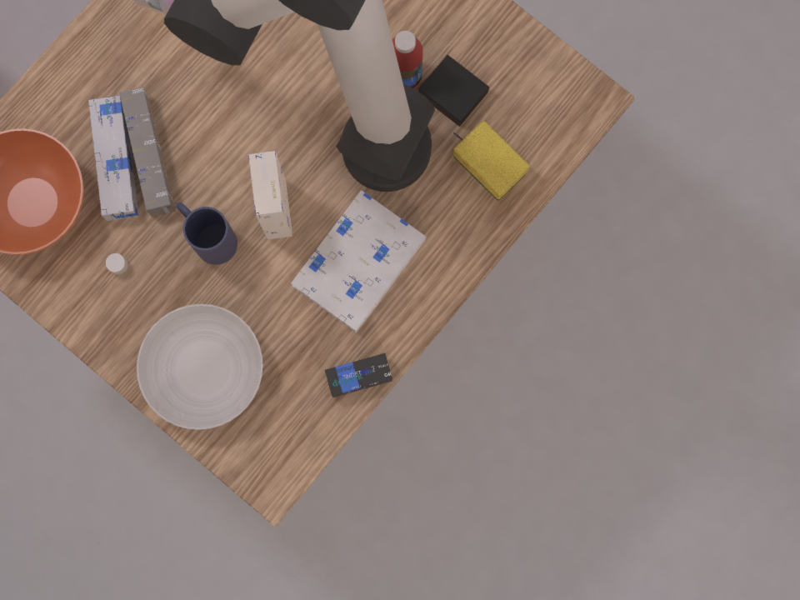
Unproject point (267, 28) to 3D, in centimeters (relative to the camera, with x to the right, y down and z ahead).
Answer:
(-21.0, -42.8, 202.7)

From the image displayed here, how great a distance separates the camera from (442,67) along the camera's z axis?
198.8cm

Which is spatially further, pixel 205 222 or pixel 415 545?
pixel 415 545

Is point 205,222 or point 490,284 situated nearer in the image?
point 205,222

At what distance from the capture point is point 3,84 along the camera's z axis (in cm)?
280.8

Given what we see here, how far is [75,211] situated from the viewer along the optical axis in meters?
1.949

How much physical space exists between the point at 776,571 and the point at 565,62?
123.6cm

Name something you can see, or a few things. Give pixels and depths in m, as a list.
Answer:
- book [358,261]: 1.945 m
- bowl [199,367]: 1.939 m

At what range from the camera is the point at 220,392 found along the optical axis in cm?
193.3

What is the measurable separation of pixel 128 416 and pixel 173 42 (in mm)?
959

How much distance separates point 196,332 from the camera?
1.942 m

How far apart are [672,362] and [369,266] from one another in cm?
100.5

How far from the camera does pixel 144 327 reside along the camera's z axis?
6.407 feet

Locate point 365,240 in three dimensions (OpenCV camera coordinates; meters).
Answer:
(-0.053, -0.091, 1.950)

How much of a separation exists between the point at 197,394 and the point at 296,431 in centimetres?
15.9

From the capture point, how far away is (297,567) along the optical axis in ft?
8.681

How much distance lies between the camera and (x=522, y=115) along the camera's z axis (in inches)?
78.93

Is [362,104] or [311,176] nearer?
[362,104]
